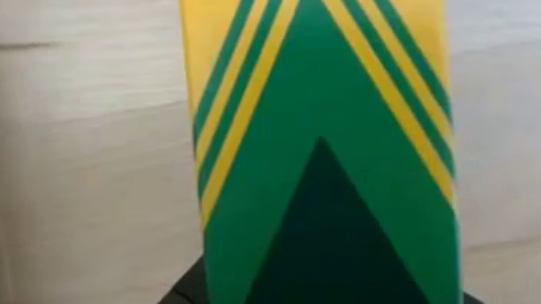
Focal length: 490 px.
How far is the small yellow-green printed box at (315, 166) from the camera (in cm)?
5.4
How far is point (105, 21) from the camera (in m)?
0.132
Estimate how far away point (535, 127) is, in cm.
11.8
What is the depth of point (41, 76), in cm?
13.6
